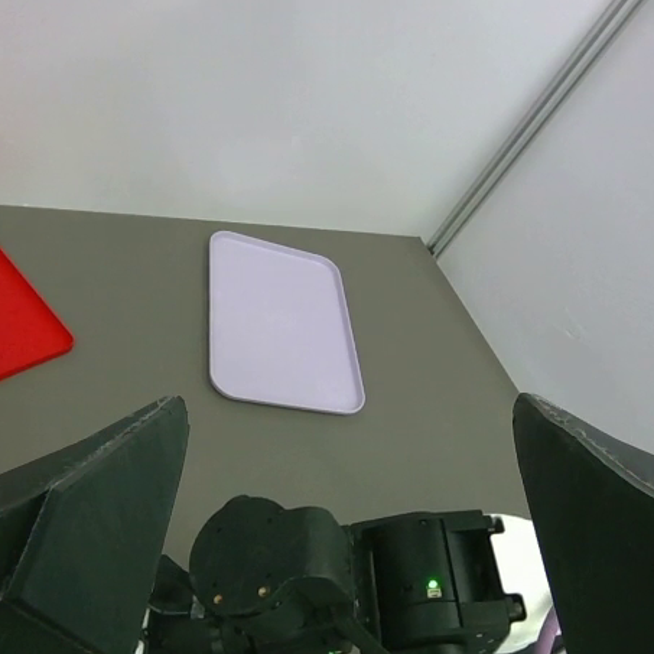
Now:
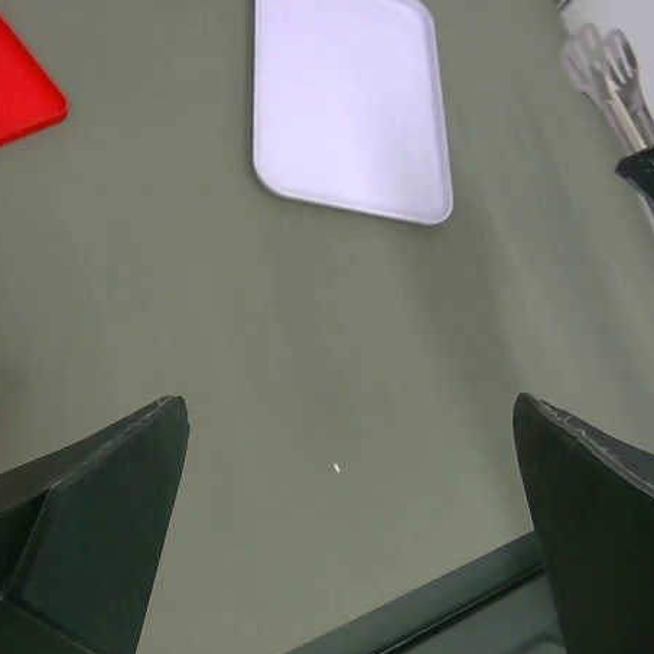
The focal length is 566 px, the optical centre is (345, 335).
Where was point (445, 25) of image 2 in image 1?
[349, 273]
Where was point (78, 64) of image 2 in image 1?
[82, 312]
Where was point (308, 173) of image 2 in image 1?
[251, 381]
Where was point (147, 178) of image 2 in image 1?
[130, 389]
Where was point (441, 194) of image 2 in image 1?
[355, 391]
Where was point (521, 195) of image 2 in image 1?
[420, 389]
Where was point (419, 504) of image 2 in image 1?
hidden
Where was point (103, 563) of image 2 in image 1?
on the gripper
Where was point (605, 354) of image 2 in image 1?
[504, 510]
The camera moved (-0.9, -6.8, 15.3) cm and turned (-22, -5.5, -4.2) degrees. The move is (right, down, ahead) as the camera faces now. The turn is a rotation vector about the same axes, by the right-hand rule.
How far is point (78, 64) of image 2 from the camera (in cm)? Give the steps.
In image 1: (82, 312)
Lens distortion: small
Without the rotation = (82, 312) rotated by (22, 5.5, 4.2) degrees = (134, 66)
Disparity in x = 134 - 78 = 56 px
Pixels from centre = 134 - 345 = -211 px
Depth = (focal length · move right - pixels from centre · move ahead) / disparity = (566 · (-0.9) - (-211) · 15.3) / 56 = (-509.4 - (-3228.3)) / 56 = 2718.9 / 56 = 48.6 cm
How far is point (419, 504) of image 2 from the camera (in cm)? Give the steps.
In image 1: hidden, so can't triangulate
Depth by eye ≈ 50.6 cm
